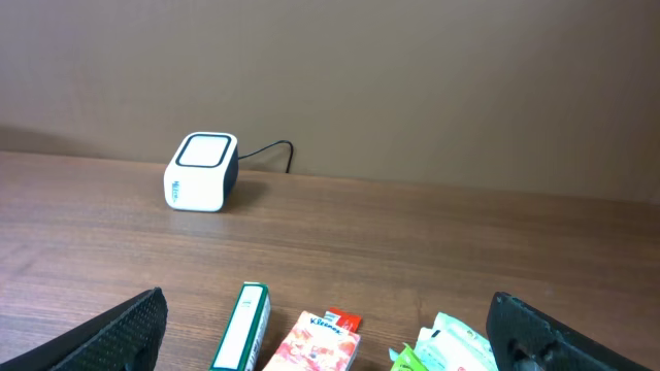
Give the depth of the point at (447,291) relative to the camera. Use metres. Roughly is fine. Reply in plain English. The point at (447,291) is at a depth of 0.37 metres.
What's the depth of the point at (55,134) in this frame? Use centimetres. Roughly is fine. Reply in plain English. The point at (55,134) appears at a camera distance of 67 centimetres.
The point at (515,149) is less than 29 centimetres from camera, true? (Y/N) N.
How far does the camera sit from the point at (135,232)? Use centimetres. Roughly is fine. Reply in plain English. From where the picture was taken, the point at (135,232) is about 45 centimetres away.
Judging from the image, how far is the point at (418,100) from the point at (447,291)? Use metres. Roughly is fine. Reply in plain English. The Euclidean distance from the point at (418,100) to the point at (447,291) measures 0.33 metres.
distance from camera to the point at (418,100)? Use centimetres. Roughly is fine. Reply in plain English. The depth of the point at (418,100) is 57 centimetres.
